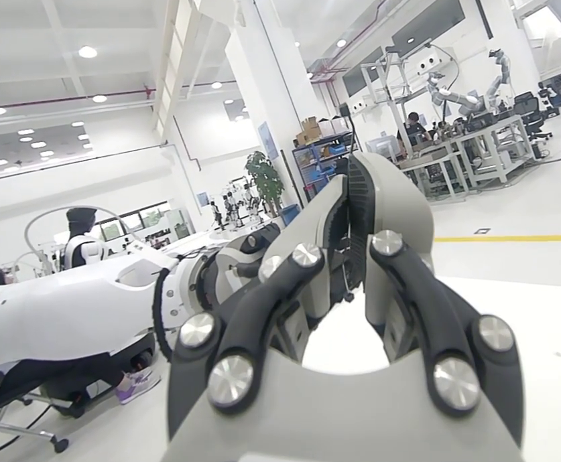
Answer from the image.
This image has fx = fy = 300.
As seen in the photo, which lies farther from the camera: the spot at <67, 120> or the spot at <489, 155>? Answer: spot at <67, 120>
Report the depth difference of the spot at <39, 426> with respect to the spot at <134, 297>. In metres, please. Digits only. Answer: 2.5
Can you measure the spot at <135, 136> to the spot at <489, 155> in metres? Digits only. Answer: 7.7
Depth to the spot at <470, 201>, please. In metres, please. Digits only. Answer: 3.4
Tell me the distance from the camera to the spot at <135, 136>. In metres, please. Digits only. Answer: 7.8
I'd like the distance from the camera to the spot at <70, 17>. In metres, please. Digits only. Answer: 5.4
Now find how far the spot at <39, 426> is from the spot at <67, 120>. In metres, please. Digits only. Answer: 6.5
